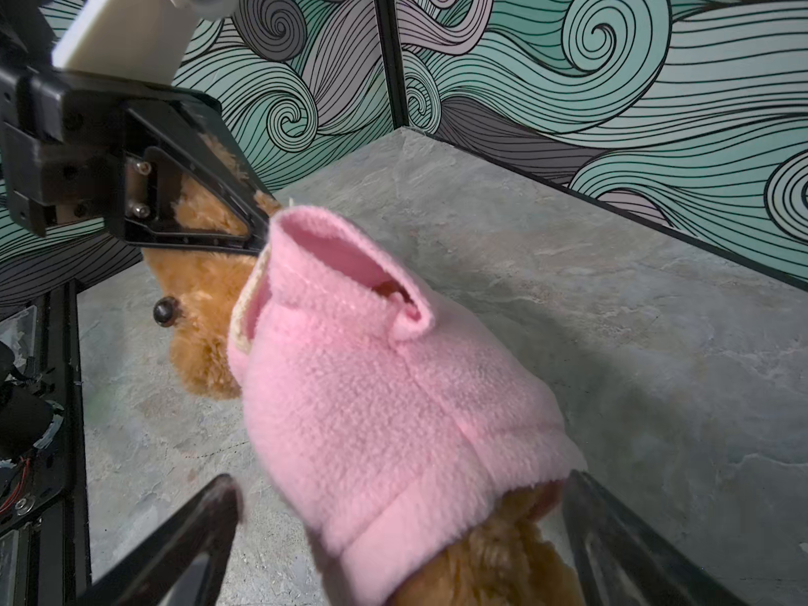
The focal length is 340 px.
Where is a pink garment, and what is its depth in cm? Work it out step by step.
Location: (402, 421)
Edges: (270, 228), (472, 527)
Span in the image = √((472 − 270)² + (527 − 228)²) = 361 px
True span ≈ 8.9 cm
Depth = focal length × true span / span in the image = 340 × 8.9 / 361 = 8.4 cm
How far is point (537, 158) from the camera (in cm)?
60.6
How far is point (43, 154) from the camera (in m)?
0.135
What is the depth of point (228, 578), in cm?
28.3
